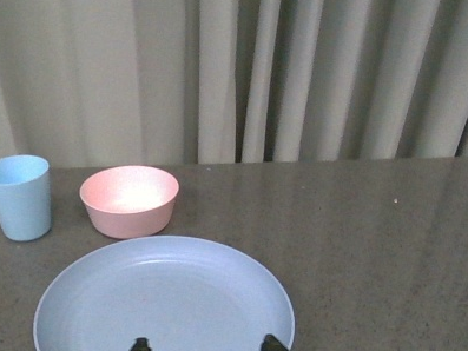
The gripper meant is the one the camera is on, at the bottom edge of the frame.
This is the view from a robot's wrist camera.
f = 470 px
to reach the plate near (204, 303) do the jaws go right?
Yep.

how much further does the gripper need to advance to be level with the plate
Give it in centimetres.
About 28.1 cm along the axis.

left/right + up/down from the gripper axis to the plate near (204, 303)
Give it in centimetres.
It's 2.7 cm right and 20.2 cm down in the gripper's frame.

